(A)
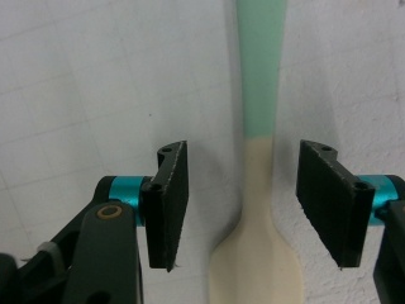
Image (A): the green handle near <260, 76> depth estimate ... 102mm.
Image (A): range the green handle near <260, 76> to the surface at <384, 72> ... 45mm.
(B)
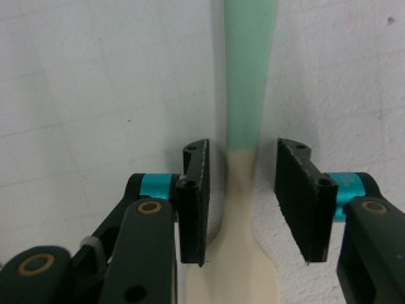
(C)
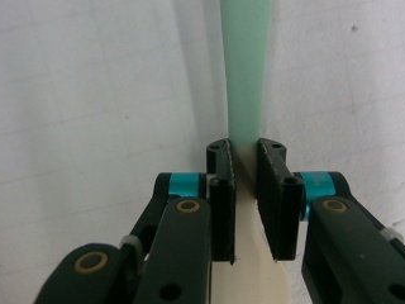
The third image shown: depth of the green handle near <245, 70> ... 91mm.
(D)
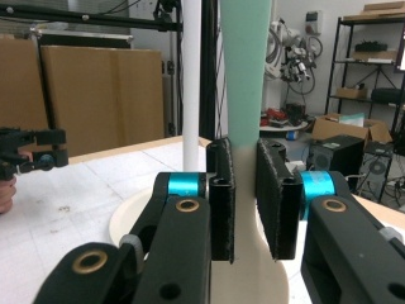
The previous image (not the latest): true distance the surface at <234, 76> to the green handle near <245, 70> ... 4mm.
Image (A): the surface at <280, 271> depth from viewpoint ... 116mm.
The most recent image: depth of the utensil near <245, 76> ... 86mm.
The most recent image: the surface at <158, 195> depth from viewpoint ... 82mm.
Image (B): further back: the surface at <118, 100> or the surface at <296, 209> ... The surface at <118, 100>.
